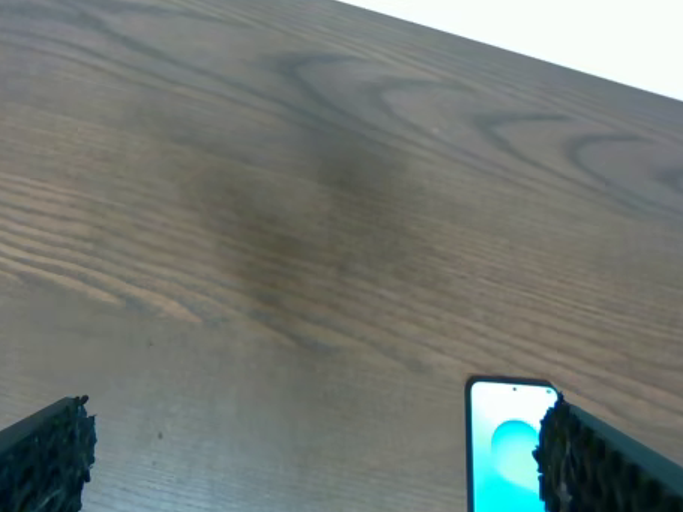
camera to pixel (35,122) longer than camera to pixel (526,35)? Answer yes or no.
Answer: No
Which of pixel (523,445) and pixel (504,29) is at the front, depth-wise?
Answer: Pixel (523,445)
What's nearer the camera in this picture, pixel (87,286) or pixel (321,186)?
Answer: Pixel (87,286)
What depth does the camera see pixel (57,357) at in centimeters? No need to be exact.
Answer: Roughly 33 cm
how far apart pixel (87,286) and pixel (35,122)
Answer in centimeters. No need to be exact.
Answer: Roughly 15 cm
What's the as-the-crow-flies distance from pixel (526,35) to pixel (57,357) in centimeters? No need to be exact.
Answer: Roughly 52 cm
